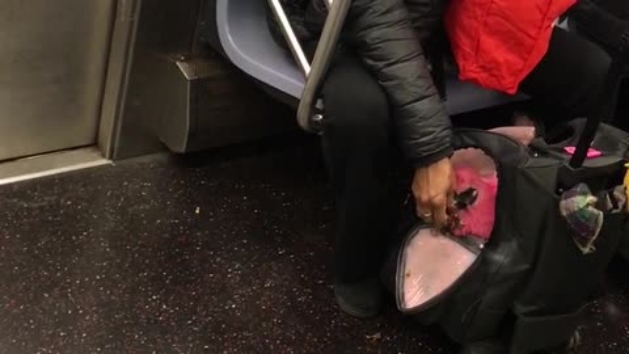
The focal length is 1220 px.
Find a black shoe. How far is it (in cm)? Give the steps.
Pixel: (359, 298)
Opposite edges: (334, 295), (381, 299)
Apparent span = √((381 − 334)² + (299 − 295)²) = 47 px
True span ≈ 11.1 cm
Distance = focal length × true span / apparent span = 1220 × 11.1 / 47 = 288.1 cm
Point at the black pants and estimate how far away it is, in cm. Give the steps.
Pixel: (375, 142)
Opposite edges: (336, 186), (595, 45)
Apparent span = √((595 − 336)² + (186 − 45)²) = 295 px
True span ≈ 64.5 cm
Distance = focal length × true span / apparent span = 1220 × 64.5 / 295 = 266.7 cm
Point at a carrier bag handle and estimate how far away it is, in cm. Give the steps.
Pixel: (599, 113)
Opposite edges: (574, 168), (623, 60)
Apparent span = √((623 − 574)² + (168 − 60)²) = 119 px
True span ≈ 23.4 cm
Distance = focal length × true span / apparent span = 1220 × 23.4 / 119 = 239.9 cm
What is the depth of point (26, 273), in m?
2.849
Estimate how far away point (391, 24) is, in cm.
247.2
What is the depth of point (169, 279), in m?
2.897
